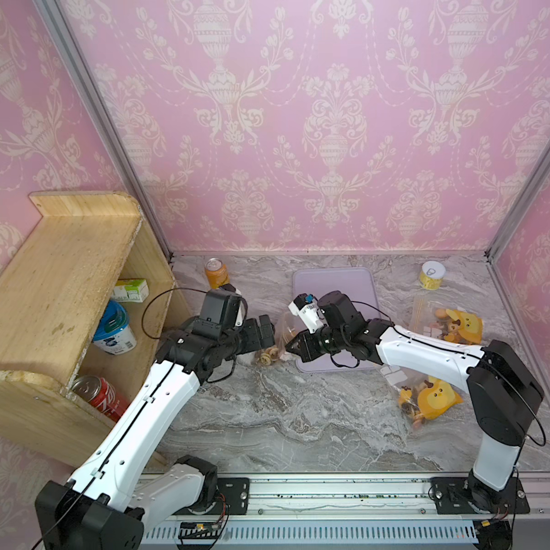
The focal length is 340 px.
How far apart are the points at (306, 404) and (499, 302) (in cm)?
69.9
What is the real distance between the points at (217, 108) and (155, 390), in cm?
72.7
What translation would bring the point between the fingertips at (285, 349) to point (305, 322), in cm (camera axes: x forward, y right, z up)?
-6.4, 4.8, 7.1
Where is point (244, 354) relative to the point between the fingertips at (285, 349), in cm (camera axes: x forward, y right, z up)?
-14.5, -7.2, 1.7
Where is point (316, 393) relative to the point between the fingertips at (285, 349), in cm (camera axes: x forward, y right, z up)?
7.5, 7.6, -13.4
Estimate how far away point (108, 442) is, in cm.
42.5
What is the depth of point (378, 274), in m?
1.17
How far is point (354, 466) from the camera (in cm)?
79.5
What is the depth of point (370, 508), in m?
0.74
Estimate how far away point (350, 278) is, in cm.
115.8
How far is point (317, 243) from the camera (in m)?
1.24
